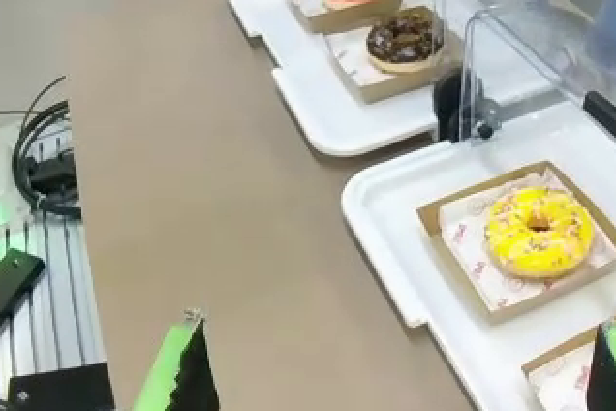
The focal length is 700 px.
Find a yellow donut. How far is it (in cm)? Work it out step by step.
Location: (541, 231)
Opposite edges: (487, 233), (591, 233)
Size in pixels = 591 - 487 = 104 px
Physical size ≈ 9.0 cm
Depth = focal length · physical size / size in pixels = 700 · 9.0 / 104 = 60.6 cm
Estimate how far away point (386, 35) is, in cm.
83.5
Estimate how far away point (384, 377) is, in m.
0.53
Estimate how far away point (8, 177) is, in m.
0.93
